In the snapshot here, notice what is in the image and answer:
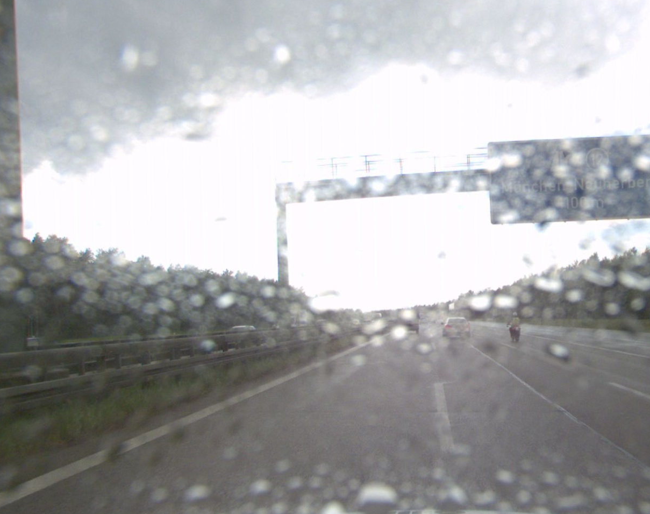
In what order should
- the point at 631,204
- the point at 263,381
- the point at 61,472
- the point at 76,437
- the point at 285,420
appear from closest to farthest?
1. the point at 61,472
2. the point at 76,437
3. the point at 285,420
4. the point at 263,381
5. the point at 631,204

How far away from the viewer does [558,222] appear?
21.2m

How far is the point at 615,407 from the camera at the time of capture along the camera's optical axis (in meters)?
7.91

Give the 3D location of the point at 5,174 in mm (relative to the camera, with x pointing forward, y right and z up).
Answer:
(9234, -4774, 1194)

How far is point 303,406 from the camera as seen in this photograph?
29.7 ft

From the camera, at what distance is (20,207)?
31.3 feet

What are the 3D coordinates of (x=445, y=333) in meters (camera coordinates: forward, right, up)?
(32.92, 8.03, -4.91)

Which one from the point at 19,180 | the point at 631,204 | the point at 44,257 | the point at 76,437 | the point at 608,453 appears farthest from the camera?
the point at 44,257

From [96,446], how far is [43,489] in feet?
5.72

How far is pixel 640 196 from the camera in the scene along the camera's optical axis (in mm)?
20474

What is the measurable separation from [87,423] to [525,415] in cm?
624

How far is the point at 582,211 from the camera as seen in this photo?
2097 centimetres

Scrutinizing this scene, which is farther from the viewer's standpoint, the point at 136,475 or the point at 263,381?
the point at 263,381

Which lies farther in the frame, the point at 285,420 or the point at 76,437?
the point at 285,420

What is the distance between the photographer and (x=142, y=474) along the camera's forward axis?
5657 mm

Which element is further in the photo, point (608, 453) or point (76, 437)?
point (76, 437)

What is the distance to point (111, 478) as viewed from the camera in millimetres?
5512

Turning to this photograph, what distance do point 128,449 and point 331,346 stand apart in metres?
17.9

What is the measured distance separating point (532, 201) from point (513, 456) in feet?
59.5

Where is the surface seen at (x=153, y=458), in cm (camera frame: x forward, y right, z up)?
(625, -191, -231)

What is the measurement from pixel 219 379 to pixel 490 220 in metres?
14.5

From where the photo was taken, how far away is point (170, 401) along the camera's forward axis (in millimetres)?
9523

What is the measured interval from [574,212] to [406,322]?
81.9ft
